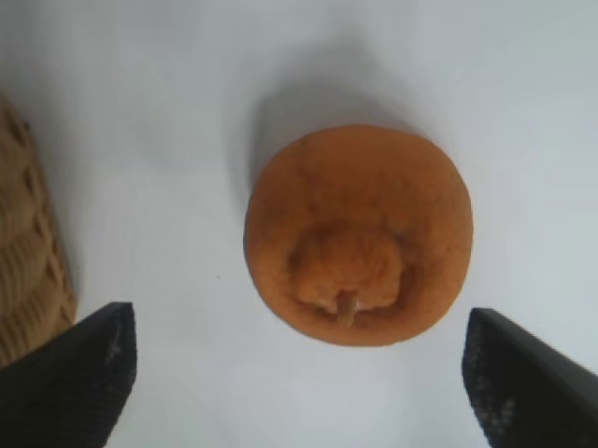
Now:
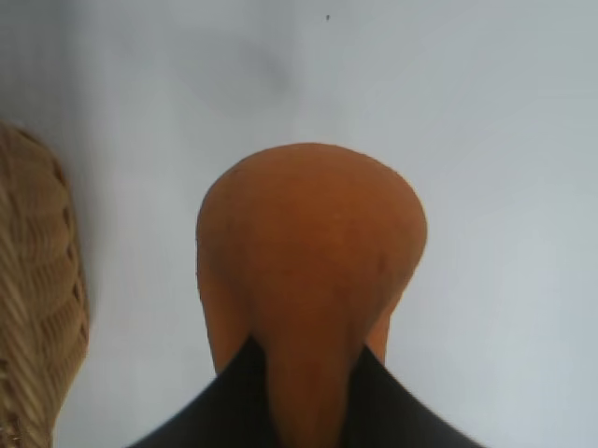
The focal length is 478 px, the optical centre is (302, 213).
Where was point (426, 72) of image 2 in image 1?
out of view
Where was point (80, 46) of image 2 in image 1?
out of view
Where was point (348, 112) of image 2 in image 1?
[384, 41]
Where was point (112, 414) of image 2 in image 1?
hidden
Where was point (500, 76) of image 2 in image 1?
out of view
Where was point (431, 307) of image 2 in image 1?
[487, 286]
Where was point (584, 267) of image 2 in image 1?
out of view
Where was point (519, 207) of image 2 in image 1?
out of view
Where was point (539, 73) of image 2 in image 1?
out of view
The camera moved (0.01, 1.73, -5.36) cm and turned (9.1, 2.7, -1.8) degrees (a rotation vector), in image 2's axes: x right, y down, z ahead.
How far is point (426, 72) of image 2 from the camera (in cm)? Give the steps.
Same point in image 1: out of view, so can't triangulate
Depth ≈ 24.4 cm
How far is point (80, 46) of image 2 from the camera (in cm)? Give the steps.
Same point in image 1: out of view, so can't triangulate
Depth ≈ 25.3 cm
